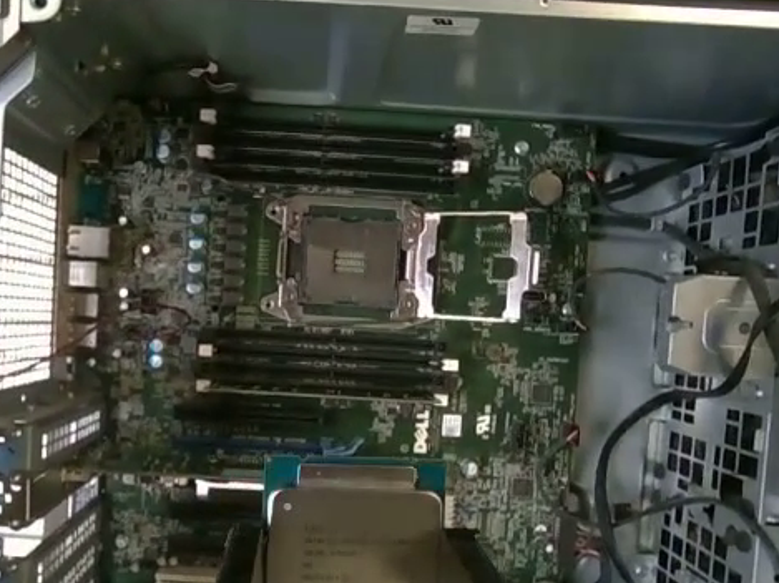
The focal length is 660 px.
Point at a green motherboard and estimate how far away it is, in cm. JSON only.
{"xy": [342, 284], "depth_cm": 39.4}
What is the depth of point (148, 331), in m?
0.396
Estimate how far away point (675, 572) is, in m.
0.393
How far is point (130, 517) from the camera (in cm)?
40.4
